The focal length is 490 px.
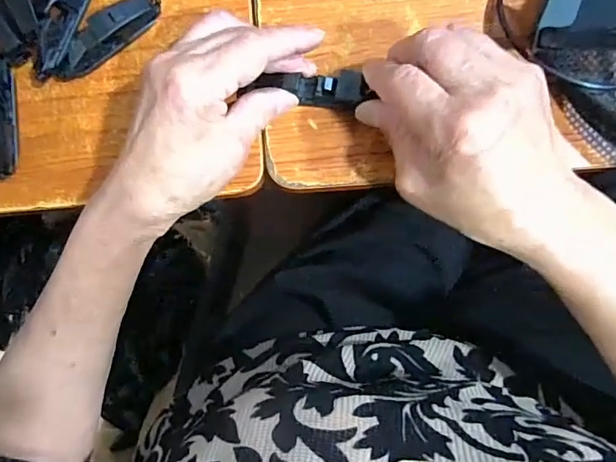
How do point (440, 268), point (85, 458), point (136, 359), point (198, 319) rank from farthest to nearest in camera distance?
point (136, 359), point (198, 319), point (440, 268), point (85, 458)

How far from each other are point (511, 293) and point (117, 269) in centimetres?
30.0

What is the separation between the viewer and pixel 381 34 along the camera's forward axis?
0.316 m

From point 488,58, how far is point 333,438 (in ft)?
0.649

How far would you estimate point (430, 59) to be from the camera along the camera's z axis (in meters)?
0.248

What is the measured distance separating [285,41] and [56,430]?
261 mm

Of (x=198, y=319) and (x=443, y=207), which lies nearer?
(x=443, y=207)

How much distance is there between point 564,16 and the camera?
11.18 inches

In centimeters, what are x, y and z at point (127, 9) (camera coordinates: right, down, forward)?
(-11.5, -14.1, 29.4)

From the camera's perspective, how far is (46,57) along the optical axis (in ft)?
0.967

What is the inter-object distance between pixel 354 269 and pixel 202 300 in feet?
1.170

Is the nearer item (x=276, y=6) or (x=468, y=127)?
(x=468, y=127)

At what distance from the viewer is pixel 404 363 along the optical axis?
1.130 feet

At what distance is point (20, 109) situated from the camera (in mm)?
307

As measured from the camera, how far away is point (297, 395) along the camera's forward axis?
27.0 cm

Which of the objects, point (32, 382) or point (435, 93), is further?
point (32, 382)

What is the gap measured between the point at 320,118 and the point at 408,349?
6.75 inches

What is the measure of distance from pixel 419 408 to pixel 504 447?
0.042m

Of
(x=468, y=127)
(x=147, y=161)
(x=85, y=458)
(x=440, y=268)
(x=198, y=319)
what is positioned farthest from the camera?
(x=198, y=319)

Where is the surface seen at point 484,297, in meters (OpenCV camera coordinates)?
(0.136, 0.052, 0.409)

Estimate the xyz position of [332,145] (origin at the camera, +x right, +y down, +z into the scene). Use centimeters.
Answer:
(1.4, -5.5, 31.4)

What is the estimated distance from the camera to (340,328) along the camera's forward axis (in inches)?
15.27

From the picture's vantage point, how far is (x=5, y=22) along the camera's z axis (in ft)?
0.970
